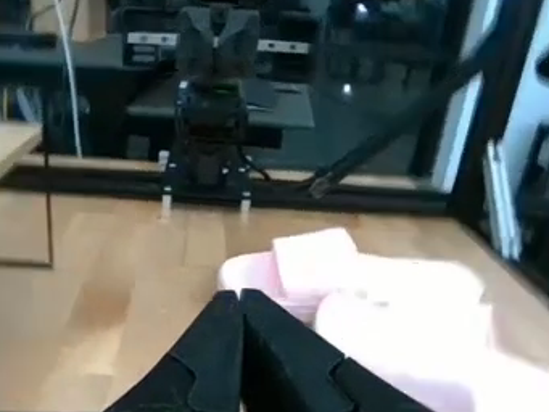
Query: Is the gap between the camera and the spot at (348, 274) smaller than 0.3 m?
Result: no
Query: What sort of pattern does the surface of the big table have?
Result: Light wood grain
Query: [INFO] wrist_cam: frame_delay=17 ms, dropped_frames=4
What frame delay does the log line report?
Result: 17 ms
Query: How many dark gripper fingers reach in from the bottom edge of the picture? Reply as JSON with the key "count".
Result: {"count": 2}
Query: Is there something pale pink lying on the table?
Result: Yes, on the right side
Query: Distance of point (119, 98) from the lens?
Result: around 1.005 m
